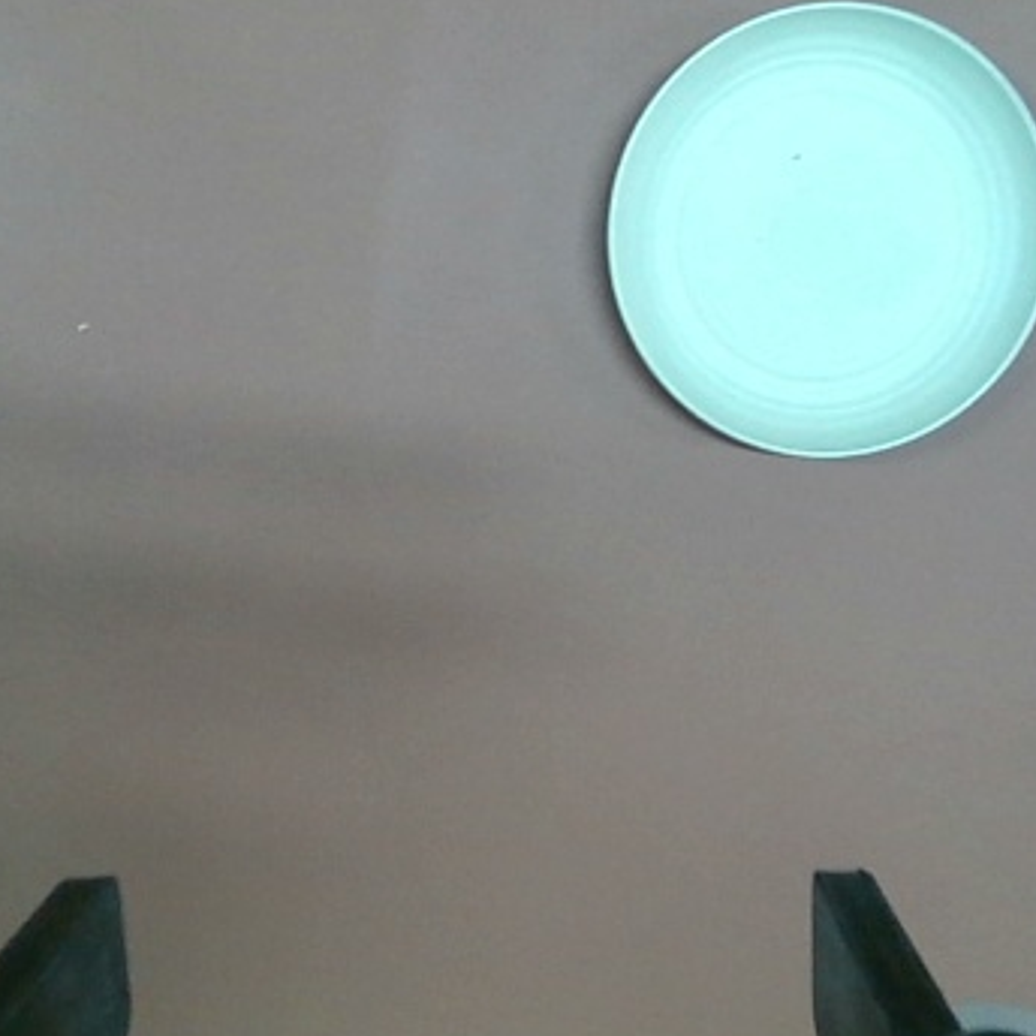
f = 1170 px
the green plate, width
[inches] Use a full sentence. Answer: Side to side, the width of the green plate is about 8.9 inches.
